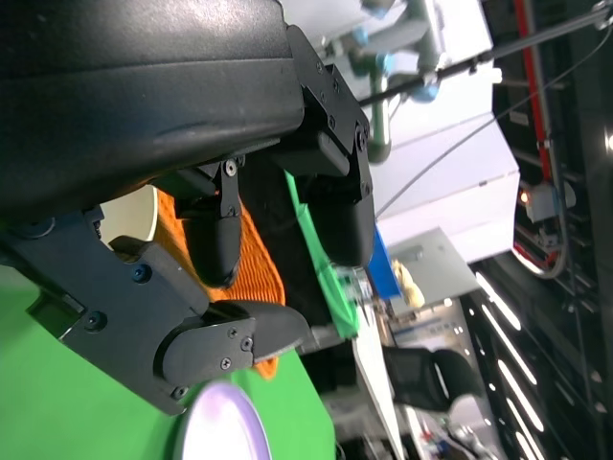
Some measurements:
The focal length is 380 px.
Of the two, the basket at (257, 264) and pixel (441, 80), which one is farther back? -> pixel (441, 80)
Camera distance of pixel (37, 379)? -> about 0.26 m
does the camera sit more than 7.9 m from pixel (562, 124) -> no
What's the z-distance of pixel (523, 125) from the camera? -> about 4.23 m
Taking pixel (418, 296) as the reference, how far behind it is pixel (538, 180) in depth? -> about 3.08 m
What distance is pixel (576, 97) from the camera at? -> about 3.27 m
